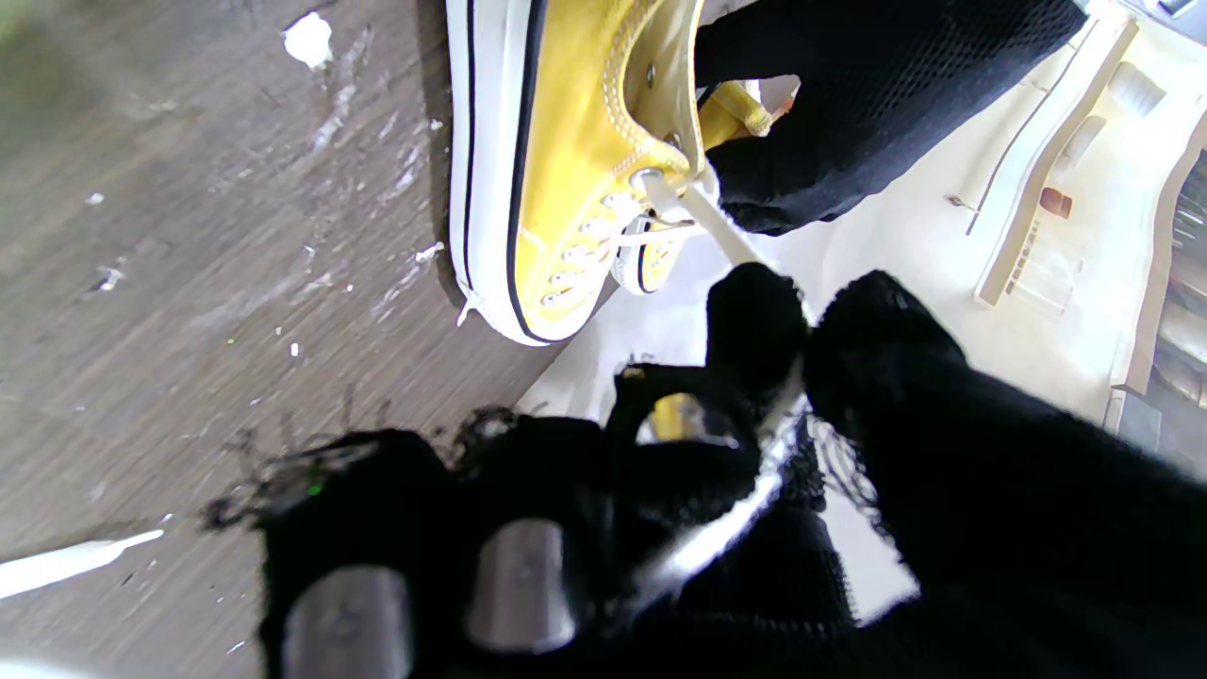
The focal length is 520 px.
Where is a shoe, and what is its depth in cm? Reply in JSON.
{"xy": [576, 125], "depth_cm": 16.5}
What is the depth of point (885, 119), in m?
0.164
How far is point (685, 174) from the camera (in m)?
0.176
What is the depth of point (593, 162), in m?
0.174
